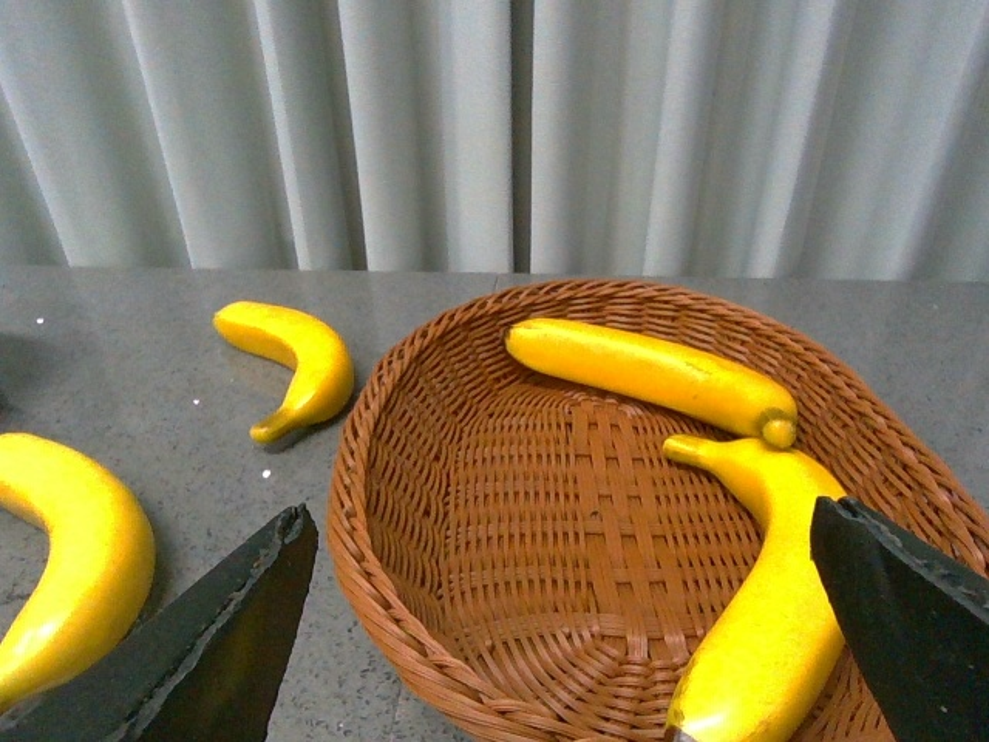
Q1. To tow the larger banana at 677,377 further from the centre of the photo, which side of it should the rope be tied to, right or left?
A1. right

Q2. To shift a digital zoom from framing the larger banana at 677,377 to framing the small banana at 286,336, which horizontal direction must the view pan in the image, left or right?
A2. left

